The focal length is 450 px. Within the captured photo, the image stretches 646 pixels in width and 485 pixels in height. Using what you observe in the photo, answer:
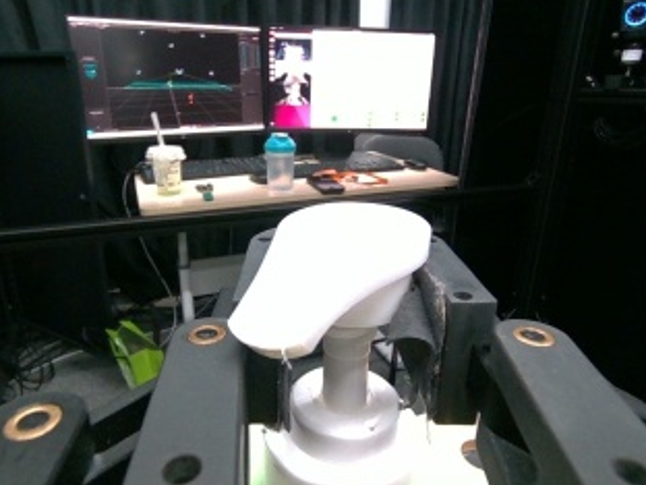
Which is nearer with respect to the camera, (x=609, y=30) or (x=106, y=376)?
(x=609, y=30)

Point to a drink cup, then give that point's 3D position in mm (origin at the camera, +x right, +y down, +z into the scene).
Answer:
(166, 168), at (-427, -200, 1202)

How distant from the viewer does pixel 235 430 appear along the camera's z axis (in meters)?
0.055

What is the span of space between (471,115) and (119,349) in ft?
4.182

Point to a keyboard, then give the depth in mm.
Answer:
[228, 168], 1464 mm

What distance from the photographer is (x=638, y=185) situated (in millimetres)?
1254

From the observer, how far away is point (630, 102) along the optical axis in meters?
1.198

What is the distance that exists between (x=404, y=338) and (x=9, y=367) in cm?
190.1

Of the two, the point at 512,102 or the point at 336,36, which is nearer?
the point at 512,102

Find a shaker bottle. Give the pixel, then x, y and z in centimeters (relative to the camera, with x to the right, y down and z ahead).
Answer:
(280,162), at (-12.2, -22.7, 127.1)

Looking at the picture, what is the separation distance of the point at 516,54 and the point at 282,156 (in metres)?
0.725

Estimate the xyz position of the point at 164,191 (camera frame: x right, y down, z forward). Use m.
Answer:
(-0.439, -0.140, 1.220)

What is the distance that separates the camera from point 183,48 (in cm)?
138.4

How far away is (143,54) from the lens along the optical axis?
1.334 m

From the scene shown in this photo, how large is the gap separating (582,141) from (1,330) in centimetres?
210.8

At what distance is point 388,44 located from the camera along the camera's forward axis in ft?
5.151

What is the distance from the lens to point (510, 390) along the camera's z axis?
0.220 ft

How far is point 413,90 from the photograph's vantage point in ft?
5.404

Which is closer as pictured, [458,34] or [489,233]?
[489,233]

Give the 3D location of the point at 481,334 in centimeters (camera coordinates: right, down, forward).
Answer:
(2.8, 1.6, 8.1)
